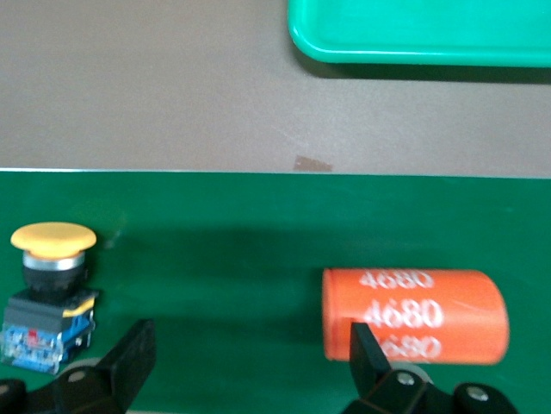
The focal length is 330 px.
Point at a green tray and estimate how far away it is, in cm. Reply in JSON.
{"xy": [429, 32], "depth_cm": 24.2}
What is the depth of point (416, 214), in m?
0.186
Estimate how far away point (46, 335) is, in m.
0.182
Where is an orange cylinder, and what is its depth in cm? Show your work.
Position in the image: (435, 316)
Edge pixels: (323, 314), (507, 317)
Size in pixels = √((507 - 323)² + (317 - 314)²) = 184 px
Real size ≈ 8.6 cm
Depth = focal length · real size / size in pixels = 330 · 8.6 / 184 = 15.4 cm
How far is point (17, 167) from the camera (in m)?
0.273
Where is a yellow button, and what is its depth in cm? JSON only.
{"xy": [52, 241], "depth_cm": 18.1}
